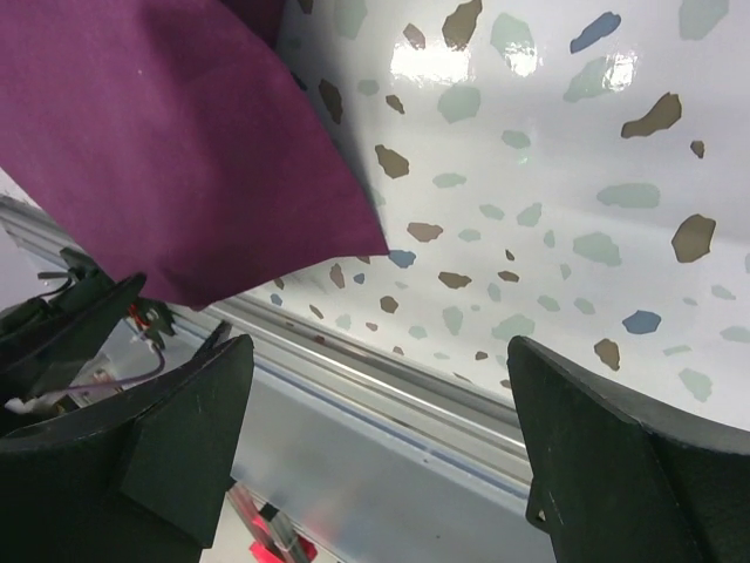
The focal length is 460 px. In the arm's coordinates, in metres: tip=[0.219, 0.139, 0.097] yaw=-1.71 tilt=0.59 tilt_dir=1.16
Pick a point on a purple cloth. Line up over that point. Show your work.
Purple cloth: pixel (159, 131)
Where the gripper would land: (492, 214)
Offset right in the image: about -0.125 m
Offset up in the image: about 0.034 m
Image right, in the arm's axes = (cos(yaw), sin(yaw)) = (cos(-1.71), sin(-1.71)) = (-0.139, -0.990)
Image up, in the arm's axes = (-sin(yaw), cos(yaw)) = (0.990, -0.139)
Move = offset right * image right + offset up * image up = -0.125 * (-0.139, -0.990) + 0.034 * (0.990, -0.139) = (0.051, 0.119) m
Target = tip + move = (0.219, 0.139) + (0.051, 0.119) = (0.270, 0.258) m
Distance to move = sqrt(0.051^2 + 0.119^2) = 0.129 m
Lined up already (within 0.02 m)? 0.129 >= 0.02, so no
